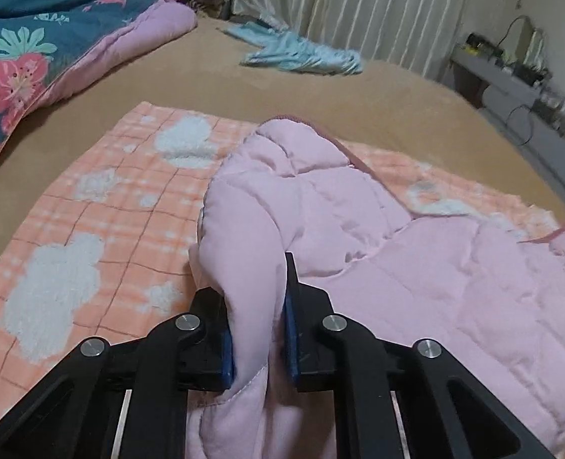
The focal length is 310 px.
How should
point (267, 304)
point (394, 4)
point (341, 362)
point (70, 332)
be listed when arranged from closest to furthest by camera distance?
point (341, 362), point (267, 304), point (70, 332), point (394, 4)

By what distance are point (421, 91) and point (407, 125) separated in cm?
52.3

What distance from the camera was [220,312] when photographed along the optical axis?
8.7 centimetres

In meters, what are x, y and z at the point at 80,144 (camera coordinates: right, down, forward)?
(-0.300, -0.120, 0.376)

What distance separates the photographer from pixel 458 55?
205.6 cm

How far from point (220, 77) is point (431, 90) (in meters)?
0.965

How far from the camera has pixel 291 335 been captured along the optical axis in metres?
0.080

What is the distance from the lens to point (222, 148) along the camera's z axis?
433 millimetres

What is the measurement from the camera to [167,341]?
0.231 ft

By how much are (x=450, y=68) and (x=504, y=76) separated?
783 millimetres

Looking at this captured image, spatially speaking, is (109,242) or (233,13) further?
(233,13)

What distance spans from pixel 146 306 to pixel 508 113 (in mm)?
2210

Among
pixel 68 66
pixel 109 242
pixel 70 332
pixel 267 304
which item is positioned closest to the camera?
pixel 267 304

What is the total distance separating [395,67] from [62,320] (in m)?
1.617

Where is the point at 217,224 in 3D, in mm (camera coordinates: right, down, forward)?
(-22, -1, 104)

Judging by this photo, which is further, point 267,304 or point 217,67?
point 217,67

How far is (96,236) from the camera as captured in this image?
0.281 meters

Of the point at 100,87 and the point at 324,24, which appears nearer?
the point at 100,87

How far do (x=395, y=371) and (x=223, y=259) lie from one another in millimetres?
59

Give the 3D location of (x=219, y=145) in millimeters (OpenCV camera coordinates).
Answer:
(-93, -125, 439)

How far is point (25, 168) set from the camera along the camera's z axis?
314 millimetres

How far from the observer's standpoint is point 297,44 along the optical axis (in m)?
0.902

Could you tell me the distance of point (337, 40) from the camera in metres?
2.145
